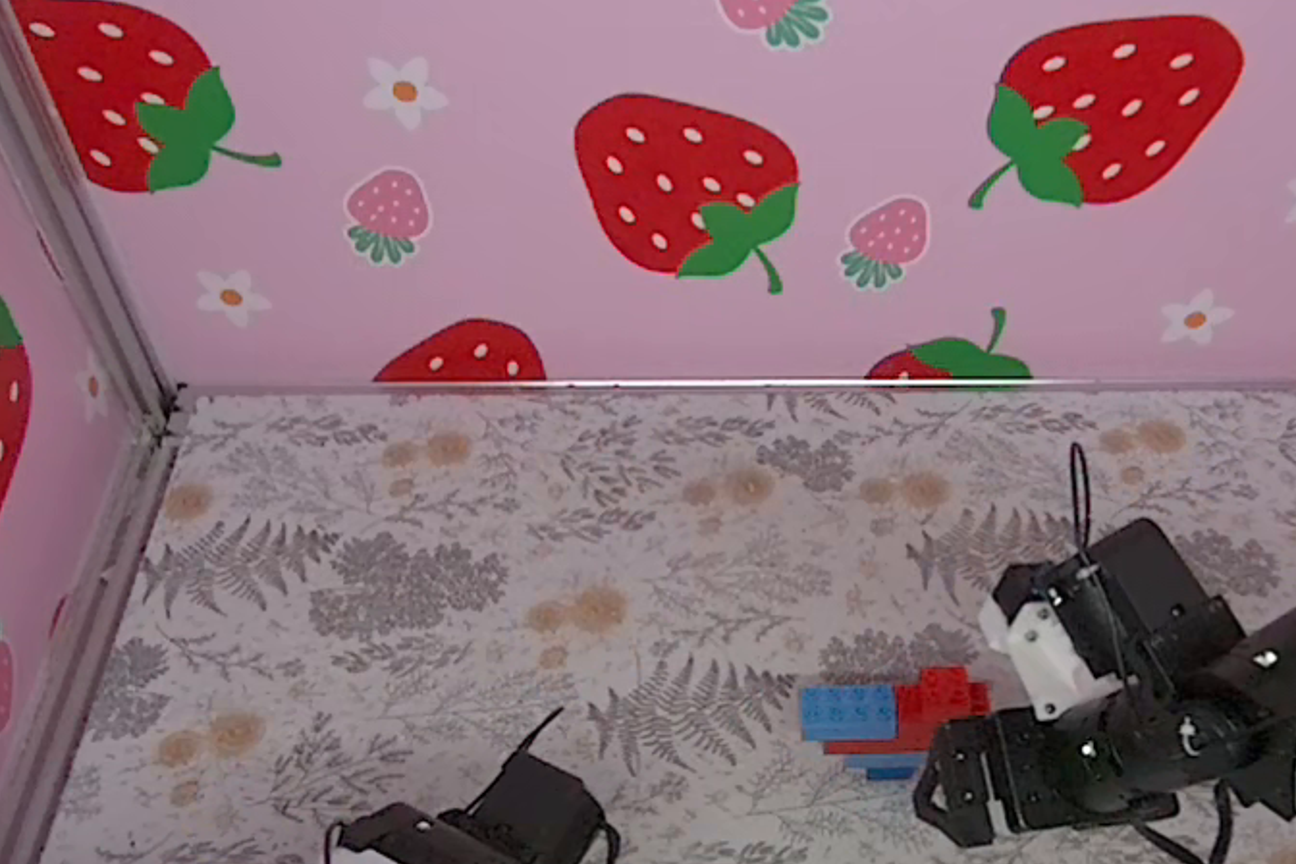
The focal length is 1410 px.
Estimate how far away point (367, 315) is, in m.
1.21
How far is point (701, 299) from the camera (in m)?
1.19
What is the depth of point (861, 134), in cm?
108.5
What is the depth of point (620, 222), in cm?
114.3
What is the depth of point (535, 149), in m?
1.09
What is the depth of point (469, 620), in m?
1.08
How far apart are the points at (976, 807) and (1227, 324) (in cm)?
65.3
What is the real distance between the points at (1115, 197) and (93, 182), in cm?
80.6
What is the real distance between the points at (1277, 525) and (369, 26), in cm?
80.1
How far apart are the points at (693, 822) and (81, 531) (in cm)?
59.6
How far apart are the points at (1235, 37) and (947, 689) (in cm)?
52.0
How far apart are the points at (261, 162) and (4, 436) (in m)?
0.28
